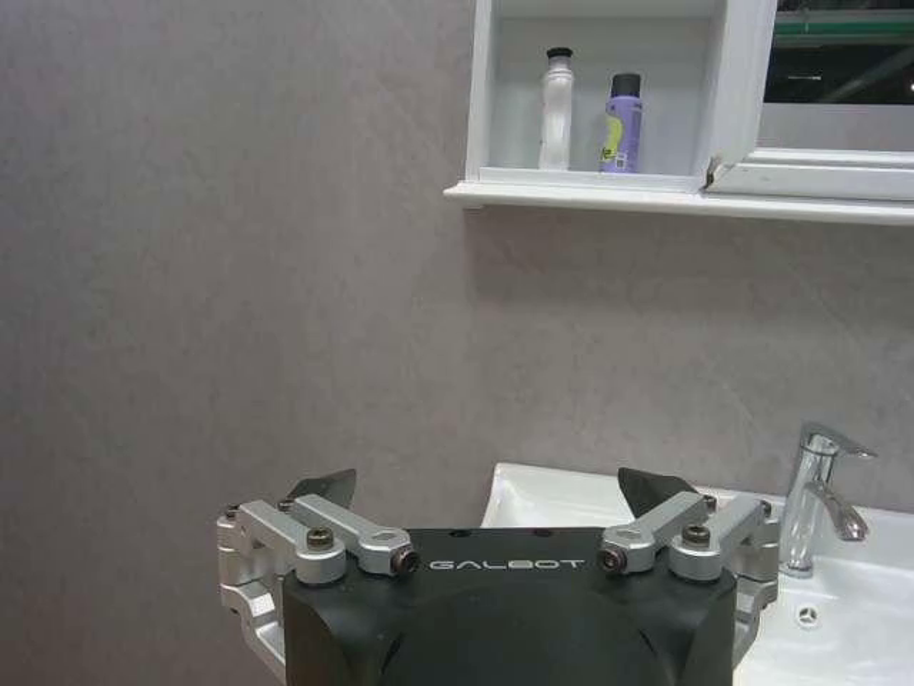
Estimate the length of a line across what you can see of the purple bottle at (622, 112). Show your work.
Real span: about 11.6 cm
Edge pixels: (618, 171), (626, 73)
Span in pixels = sqrt((626 - 618)^2 + (171 - 73)^2) = 98 px
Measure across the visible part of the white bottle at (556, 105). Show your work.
Real span: about 14.4 cm
Edge pixels: (553, 169), (560, 48)
Span in pixels = sqrt((560 - 553)^2 + (169 - 48)^2) = 121 px
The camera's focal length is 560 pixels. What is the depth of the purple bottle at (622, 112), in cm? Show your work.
Distance = focal length * real span / span in pixels = 560 * 11.6 / 98 = 66.3 cm
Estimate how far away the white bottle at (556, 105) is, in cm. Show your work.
Distance = focal length * real span / span in pixels = 560 * 14.4 / 121 = 66.6 cm
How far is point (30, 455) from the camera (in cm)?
97.2
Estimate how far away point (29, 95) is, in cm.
86.5
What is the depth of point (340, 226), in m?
0.81
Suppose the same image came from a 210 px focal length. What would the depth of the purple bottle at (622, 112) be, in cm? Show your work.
Distance = focal length * real span / span in pixels = 210 * 11.6 / 98 = 24.9 cm
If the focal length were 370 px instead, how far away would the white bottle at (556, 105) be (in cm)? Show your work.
Distance = focal length * real span / span in pixels = 370 * 14.4 / 121 = 44.0 cm
